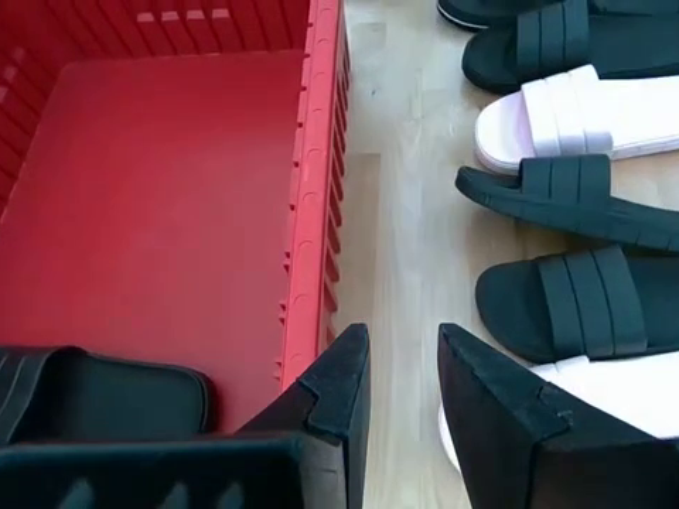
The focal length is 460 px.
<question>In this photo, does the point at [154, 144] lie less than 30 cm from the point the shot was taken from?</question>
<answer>Nope.</answer>
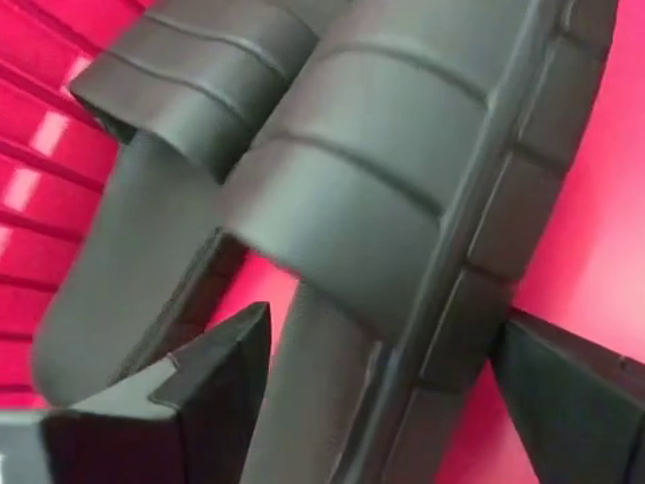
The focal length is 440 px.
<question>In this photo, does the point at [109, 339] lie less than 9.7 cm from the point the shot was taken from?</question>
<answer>Nope.</answer>
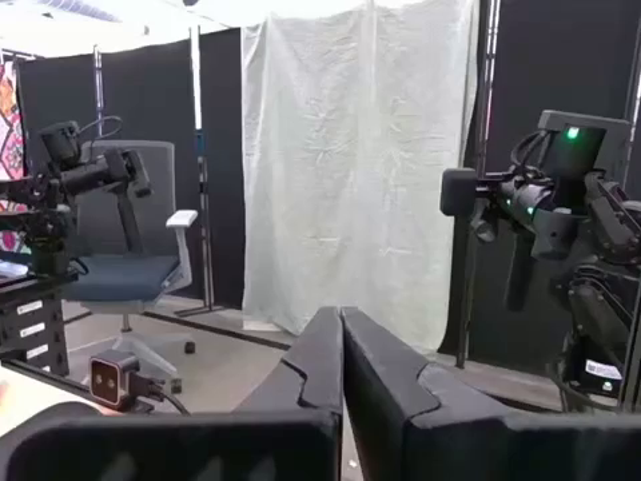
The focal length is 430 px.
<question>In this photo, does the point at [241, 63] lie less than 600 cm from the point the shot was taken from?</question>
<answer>Yep.</answer>
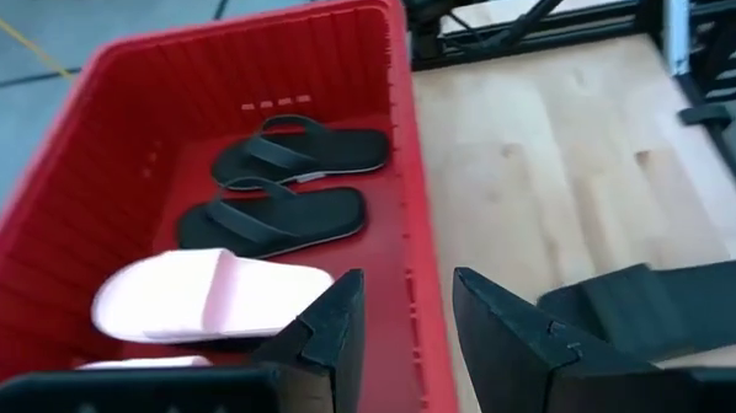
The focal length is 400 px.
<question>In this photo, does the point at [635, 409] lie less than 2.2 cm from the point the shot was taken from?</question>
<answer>Nope.</answer>
